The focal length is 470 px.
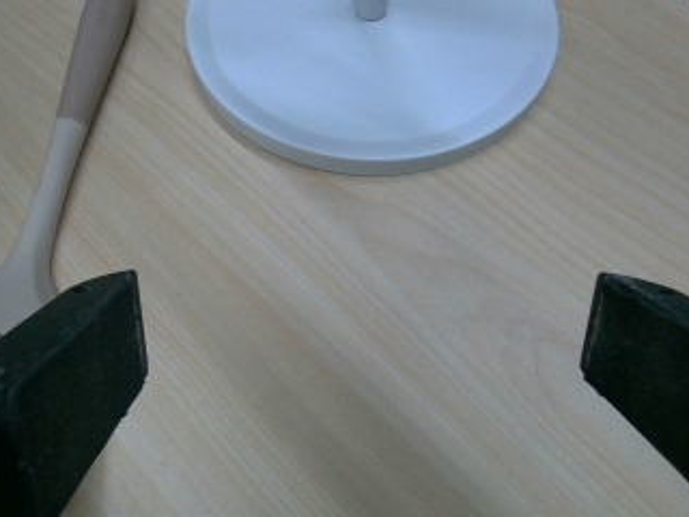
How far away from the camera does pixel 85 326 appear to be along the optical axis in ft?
0.230

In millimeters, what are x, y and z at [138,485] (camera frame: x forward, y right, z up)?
(176, -79, -88)

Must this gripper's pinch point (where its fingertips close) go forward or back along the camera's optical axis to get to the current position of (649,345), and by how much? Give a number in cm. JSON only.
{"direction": "back", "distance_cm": 3.3}

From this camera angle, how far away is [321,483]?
179mm

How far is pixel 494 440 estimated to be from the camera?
0.188 metres

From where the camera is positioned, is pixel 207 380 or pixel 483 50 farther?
pixel 483 50

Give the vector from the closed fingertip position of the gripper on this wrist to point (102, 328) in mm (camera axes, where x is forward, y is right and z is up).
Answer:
(-38, -43, -5)

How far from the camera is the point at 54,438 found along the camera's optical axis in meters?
0.064

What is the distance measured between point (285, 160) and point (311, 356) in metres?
0.100

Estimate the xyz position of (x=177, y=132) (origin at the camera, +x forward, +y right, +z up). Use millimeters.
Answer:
(241, -88, 66)

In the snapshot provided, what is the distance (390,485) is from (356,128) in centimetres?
16.1

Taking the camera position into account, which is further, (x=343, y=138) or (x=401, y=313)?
(x=343, y=138)

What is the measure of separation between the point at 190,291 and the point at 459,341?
12.0 cm

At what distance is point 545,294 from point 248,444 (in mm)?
143

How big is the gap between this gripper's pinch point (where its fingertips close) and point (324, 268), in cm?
10.2

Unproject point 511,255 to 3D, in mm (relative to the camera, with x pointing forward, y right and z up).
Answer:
(220, 77, 2)

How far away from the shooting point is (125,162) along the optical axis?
233 millimetres

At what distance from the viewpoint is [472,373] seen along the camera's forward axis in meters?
0.198

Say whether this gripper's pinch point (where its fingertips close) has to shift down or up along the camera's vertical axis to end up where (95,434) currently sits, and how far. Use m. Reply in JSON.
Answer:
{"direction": "down", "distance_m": 0.022}

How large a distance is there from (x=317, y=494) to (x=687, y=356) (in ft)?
0.468

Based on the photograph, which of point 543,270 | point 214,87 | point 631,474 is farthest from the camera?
point 214,87

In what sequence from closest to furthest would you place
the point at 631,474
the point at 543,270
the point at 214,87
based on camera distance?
the point at 631,474
the point at 543,270
the point at 214,87

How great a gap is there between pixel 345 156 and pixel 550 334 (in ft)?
0.400

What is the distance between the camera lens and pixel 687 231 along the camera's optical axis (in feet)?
0.748

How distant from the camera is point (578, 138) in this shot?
9.75 inches

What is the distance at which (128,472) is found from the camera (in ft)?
0.581
